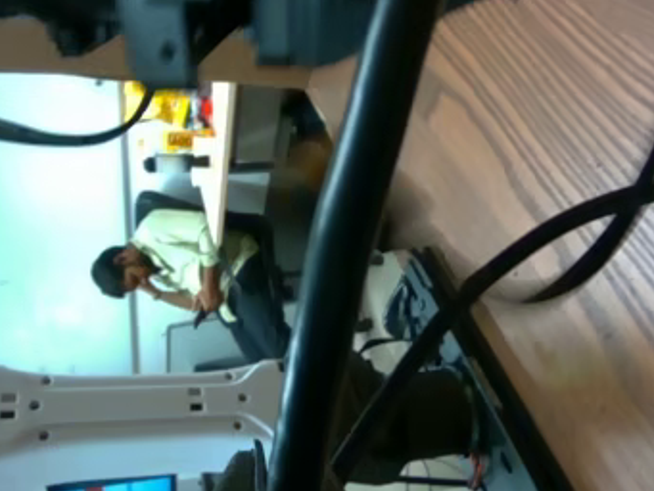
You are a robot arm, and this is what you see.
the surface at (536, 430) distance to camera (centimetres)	42.7
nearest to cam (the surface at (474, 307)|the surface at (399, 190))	surface at (474, 307)
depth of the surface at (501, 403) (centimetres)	44.6
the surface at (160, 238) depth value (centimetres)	256.5
